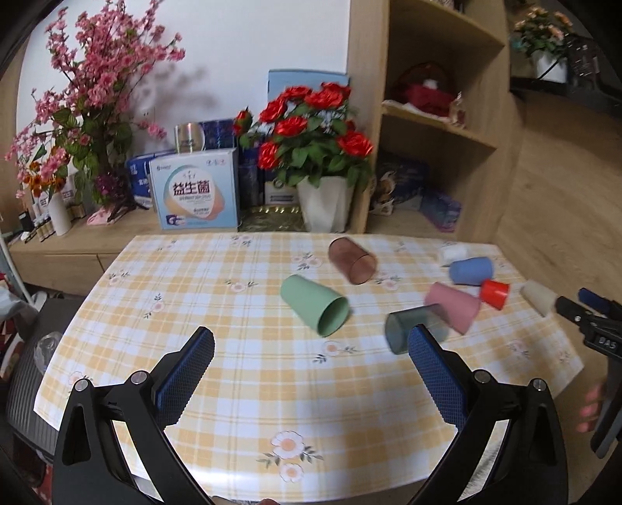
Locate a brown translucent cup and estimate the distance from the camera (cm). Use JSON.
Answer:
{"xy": [352, 260], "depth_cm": 45.1}

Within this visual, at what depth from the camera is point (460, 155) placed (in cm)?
69.3

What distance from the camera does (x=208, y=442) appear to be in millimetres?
207

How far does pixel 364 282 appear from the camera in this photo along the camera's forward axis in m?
0.487

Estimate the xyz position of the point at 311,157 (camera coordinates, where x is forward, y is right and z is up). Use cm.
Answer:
(45.7, 0.5, 20.4)

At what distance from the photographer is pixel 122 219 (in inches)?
29.52

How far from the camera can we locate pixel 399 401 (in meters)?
0.272

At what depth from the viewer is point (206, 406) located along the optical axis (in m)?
0.250

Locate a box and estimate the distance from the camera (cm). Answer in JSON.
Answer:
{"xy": [194, 190], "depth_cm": 63.1}

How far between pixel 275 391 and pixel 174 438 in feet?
0.517

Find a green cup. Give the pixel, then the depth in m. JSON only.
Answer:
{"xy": [315, 305], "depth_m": 0.344}

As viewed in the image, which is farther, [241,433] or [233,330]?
[233,330]

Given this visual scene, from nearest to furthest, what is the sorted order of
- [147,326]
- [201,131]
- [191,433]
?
[191,433] < [147,326] < [201,131]

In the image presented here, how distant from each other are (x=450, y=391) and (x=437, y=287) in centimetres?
38.8

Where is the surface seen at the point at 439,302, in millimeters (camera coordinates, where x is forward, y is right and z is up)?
(388, 239, -81)

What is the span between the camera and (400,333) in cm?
31.5

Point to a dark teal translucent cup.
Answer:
(404, 330)

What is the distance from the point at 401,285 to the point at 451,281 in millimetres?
148

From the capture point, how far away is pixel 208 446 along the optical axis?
204mm

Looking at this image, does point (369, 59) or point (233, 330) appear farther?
point (369, 59)

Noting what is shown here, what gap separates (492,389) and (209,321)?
1.312 ft

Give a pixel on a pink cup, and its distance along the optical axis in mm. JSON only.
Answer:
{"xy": [453, 305], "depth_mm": 366}
